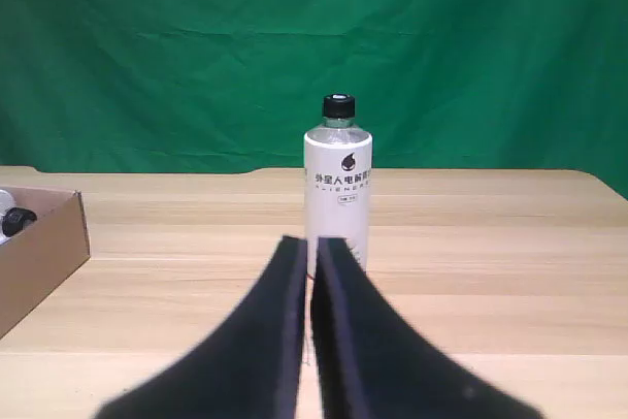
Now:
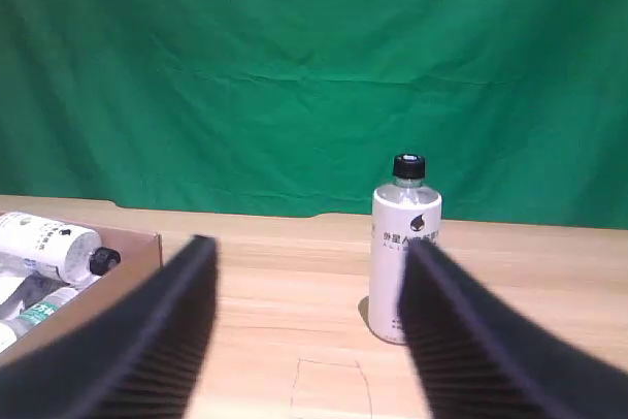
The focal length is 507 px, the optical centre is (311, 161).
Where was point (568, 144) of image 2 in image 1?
[497, 92]
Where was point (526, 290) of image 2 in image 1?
[456, 228]
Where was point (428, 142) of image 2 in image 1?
[364, 94]
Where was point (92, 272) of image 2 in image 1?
[6, 235]
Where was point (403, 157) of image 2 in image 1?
[332, 96]
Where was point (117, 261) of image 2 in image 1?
[31, 221]
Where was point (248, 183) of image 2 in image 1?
[184, 143]
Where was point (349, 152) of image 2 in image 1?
[286, 107]
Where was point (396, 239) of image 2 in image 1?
[328, 180]
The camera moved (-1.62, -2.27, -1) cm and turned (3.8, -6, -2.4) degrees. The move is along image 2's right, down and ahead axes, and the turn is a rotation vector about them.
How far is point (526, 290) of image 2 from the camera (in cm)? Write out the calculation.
In image 1: (456, 228)
Lens distortion: small
Without the rotation = (456, 228) rotated by (-3.8, 6, 2.4) degrees = (514, 273)
Shift in y = 273 - 290 = -17 px
Pixels from centre = 273 - 161 = 112 px
Depth = (focal length · move down - pixels from centre · move ahead) / shift = (507 · (-2.27) - 112 · (-1)) / (-17) = (-1150.89 - (-112)) / (-17) = -1038.89 / (-17) = 61.1 cm
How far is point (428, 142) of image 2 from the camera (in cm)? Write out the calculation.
In image 1: (364, 94)
Lens distortion: small
Without the rotation = (364, 94) rotated by (-3.8, 6, 2.4) degrees = (420, 131)
Shift in y = 131 - 142 = -11 px
Pixels from centre = 131 - 161 = -30 px
Depth = (focal length · move down - pixels from centre · move ahead) / shift = (507 · (-2.27) - (-30) · (-1)) / (-11) = (-1150.89 - 30) / (-11) = -1180.89 / (-11) = 107.4 cm
